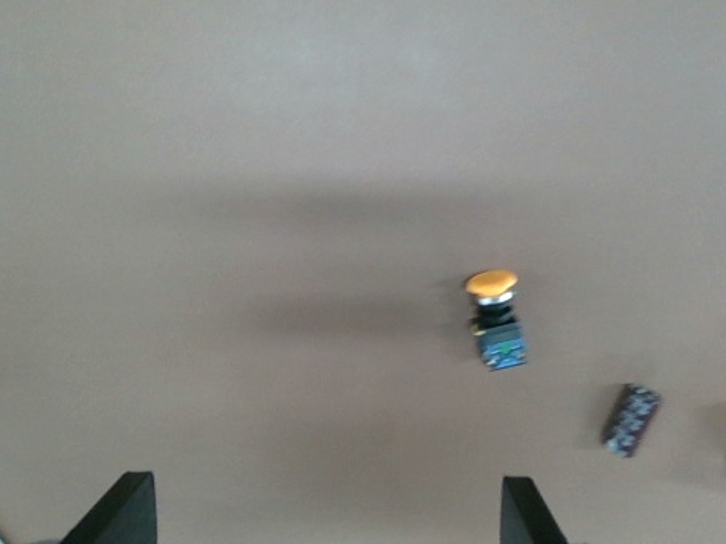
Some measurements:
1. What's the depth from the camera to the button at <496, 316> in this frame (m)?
0.491 meters.
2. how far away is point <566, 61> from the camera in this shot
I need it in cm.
46.5 centimeters.
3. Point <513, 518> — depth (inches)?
5.3 inches.
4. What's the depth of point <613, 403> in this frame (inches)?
21.3 inches.
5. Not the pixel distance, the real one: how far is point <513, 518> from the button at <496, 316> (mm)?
365 millimeters.
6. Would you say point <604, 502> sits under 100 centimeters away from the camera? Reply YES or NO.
YES.
